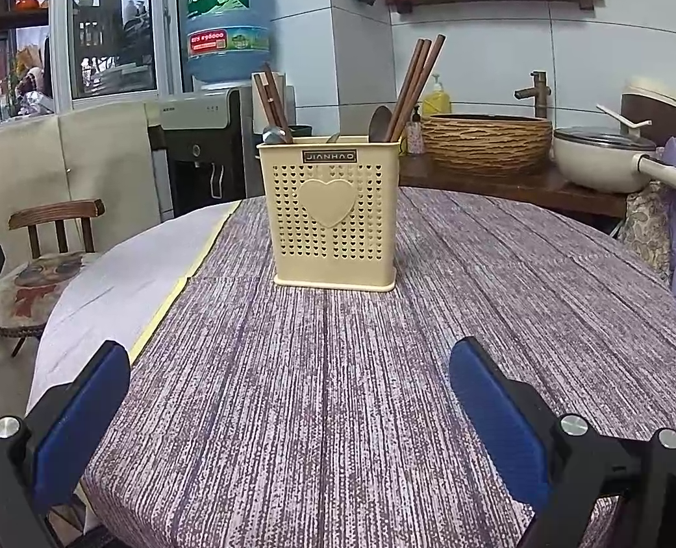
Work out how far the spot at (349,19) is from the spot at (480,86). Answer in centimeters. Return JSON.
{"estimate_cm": 49.1}
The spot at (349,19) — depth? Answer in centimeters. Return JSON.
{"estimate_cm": 103.3}
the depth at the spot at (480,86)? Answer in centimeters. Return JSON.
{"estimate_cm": 118.3}
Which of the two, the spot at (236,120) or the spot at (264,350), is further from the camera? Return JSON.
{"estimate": "spot at (236,120)"}
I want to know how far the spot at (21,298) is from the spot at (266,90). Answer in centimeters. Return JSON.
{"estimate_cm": 61.5}
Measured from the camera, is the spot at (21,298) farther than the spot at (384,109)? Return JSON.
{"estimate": true}
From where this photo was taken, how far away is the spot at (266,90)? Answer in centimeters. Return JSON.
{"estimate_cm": 41.5}
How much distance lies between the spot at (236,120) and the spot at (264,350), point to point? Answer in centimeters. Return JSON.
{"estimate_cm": 80.6}
